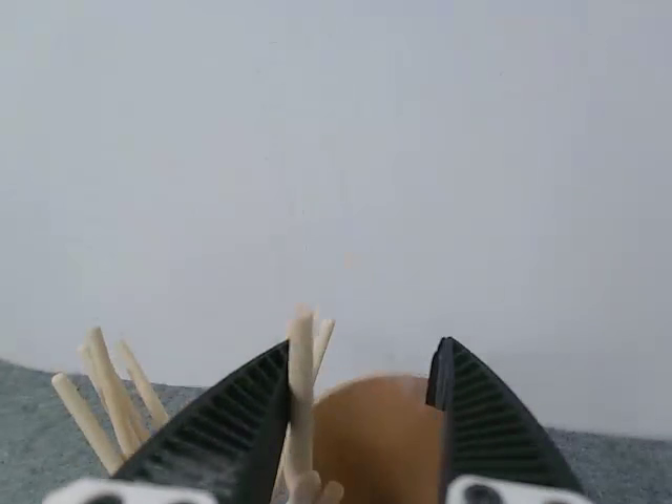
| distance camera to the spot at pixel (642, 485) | 347 millimetres |
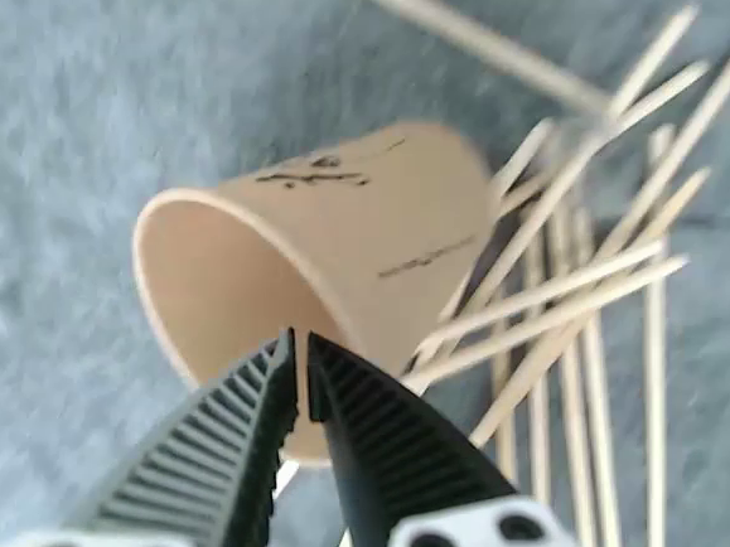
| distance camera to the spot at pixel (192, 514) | 81 millimetres |
